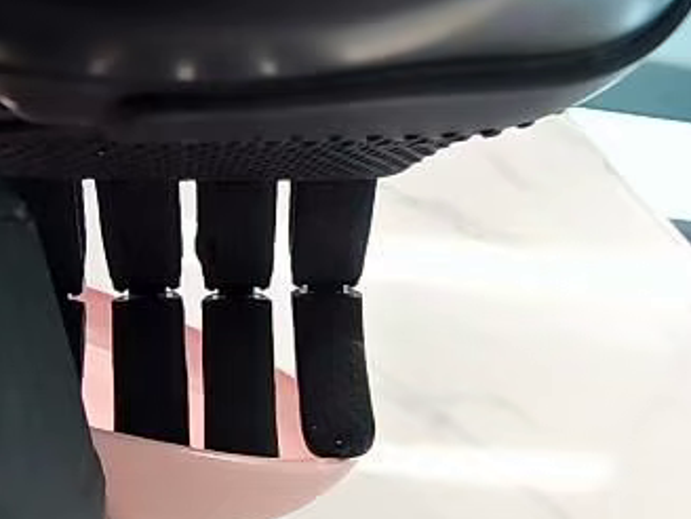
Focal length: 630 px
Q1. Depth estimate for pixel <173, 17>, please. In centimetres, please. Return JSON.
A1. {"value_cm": 5.1}

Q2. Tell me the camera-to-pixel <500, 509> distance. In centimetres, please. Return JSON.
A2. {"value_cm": 55.1}

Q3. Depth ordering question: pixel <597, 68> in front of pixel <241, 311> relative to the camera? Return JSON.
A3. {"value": true}

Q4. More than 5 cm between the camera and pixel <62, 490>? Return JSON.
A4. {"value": true}

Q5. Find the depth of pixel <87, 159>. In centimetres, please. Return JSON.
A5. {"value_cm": 7.5}

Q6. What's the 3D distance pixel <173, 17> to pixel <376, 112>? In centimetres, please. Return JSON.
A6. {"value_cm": 2.6}

